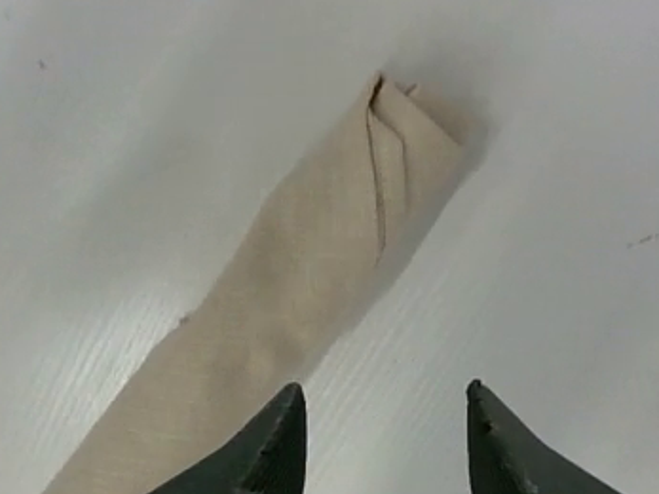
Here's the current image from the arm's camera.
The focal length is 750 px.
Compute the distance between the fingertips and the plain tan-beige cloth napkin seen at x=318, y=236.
~195 mm

